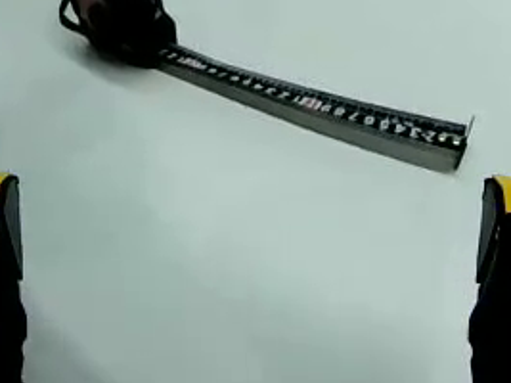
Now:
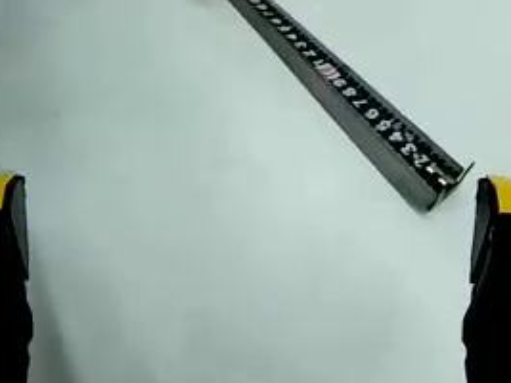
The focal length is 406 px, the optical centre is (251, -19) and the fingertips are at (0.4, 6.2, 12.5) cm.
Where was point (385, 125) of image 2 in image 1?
[385, 124]
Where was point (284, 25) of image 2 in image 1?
[244, 80]
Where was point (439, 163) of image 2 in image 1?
[446, 130]
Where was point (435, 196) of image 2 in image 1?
[458, 155]
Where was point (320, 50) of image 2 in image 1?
[291, 89]
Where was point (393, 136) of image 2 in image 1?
[397, 129]
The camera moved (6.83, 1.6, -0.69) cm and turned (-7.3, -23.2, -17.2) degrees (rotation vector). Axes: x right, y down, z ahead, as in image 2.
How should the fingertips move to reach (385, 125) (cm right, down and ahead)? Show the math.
In image 1: (385, 124)
Lens distortion: significant, but it mostly cancels in the depth
Corrected for the turn = (385, 124) rotated by (7.3, 23.2, 17.2) degrees = (537, 159)
Disparity in x = 537 - 385 = 152 px
Pixels from centre = 537 - 251 = 286 px
Depth = (focal length * move right - pixels from centre * move ahead) / disparity = (406 * 6.83 - 286 * (-0.69)) / 152 = (2772.98 - (-197.34)) / 152 = 2970.32 / 152 = 19.5 cm
Right of the camera ≈ 7.0 cm
Down from the camera ≈ 7.5 cm
From the fingertips = (right, down, depth) - fingertips = (7.0, 7.5, 19.5) - (0.4, 6.2, 12.5) = (6.6, 1.3, 7.0) cm
Is that point where the fingertips would close? no
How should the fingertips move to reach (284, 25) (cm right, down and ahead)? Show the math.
In image 1: (244, 80)
Lens distortion: small
Corrected for the turn = (244, 80) rotated by (7.3, 23.2, 17.2) degrees = (389, 50)
Disparity in x = 389 - 284 = 105 px
Pixels from centre = 389 - 251 = 138 px
Depth = (focal length * move right - pixels from centre * move ahead) / disparity = (406 * 6.83 - 138 * (-0.69)) / 105 = (2772.98 - (-95.22)) / 105 = 2868.2 / 105 = 27.3 cm
Right of the camera = (x - centre x) * depth / focal length = (284 - 251) * 27.3 / 406 = 2.2 cm
Down from the camera = (y - centre y) * depth / focal length = (25 - (-19)) * 27.3 / 406 = 3.0 cm
From the fingertips = (right, down, depth) - fingertips = (2.2, 3.0, 27.3) - (0.4, 6.2, 12.5) = (1.8, -3.2, 14.8) cm
Is that point where the fingertips would close? no
